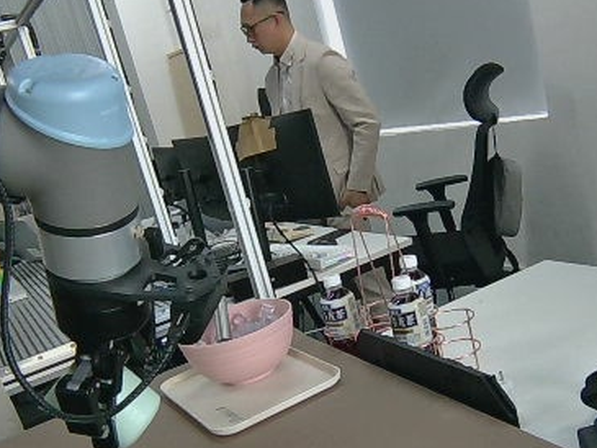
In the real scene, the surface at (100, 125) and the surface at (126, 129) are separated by 28 mm, point to point.
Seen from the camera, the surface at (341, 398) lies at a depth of 1091 mm.
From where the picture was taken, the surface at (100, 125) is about 553 mm away.
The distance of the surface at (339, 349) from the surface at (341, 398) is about 229 mm.
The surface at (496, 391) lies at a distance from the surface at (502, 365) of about 375 mm.
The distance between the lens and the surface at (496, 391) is 910 mm.
